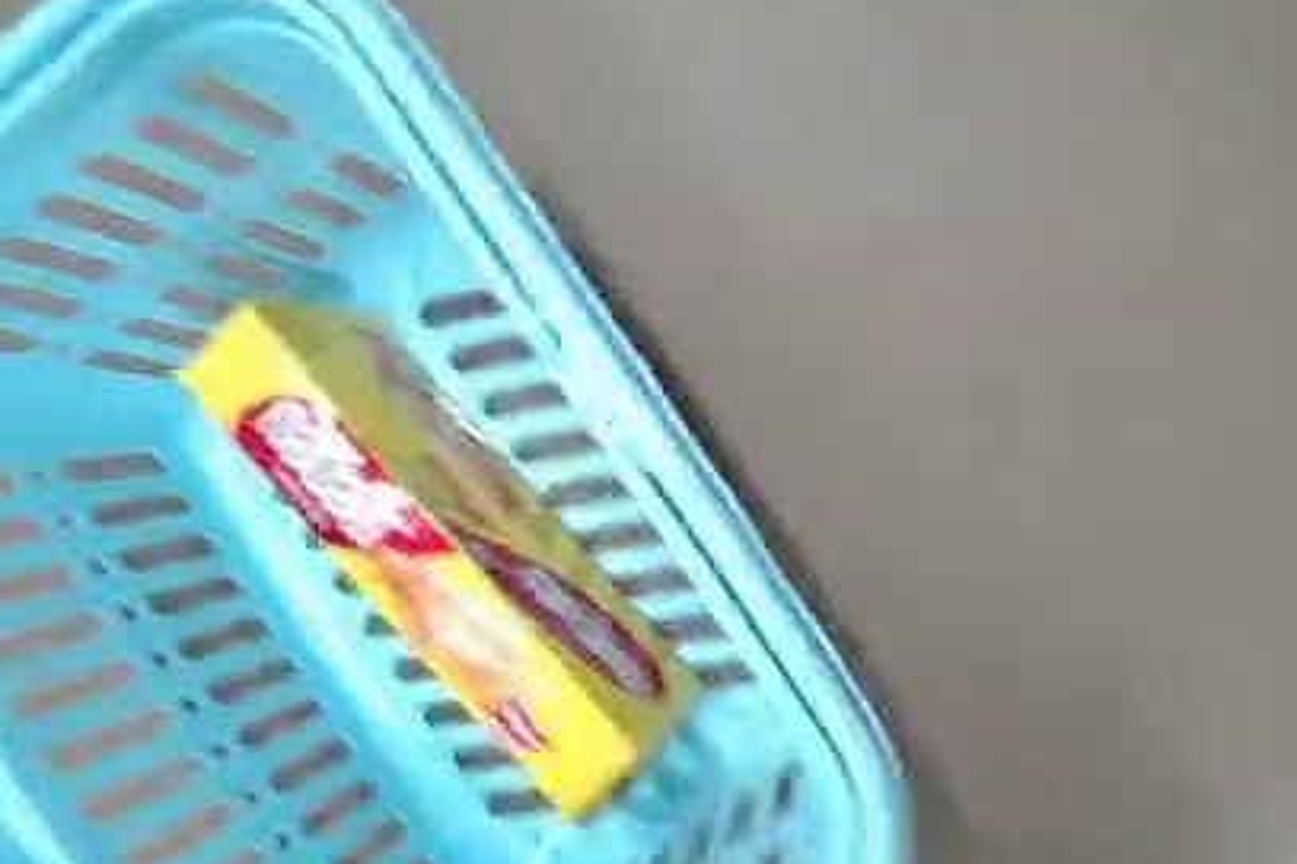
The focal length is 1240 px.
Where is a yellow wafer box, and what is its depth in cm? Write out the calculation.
Location: (441, 537)
Edge pixels: (236, 311), (643, 759)
Span in the image = √((643 - 236)² + (759 - 311)²) = 605 px
Real span ≈ 19.9 cm
Depth = focal length · real span / span in the image = 1240 · 19.9 / 605 = 40.8 cm
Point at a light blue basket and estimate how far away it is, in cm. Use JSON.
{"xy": [122, 699], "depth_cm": 40.5}
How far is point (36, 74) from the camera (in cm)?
31.6
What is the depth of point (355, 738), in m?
0.499
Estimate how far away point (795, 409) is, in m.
0.476
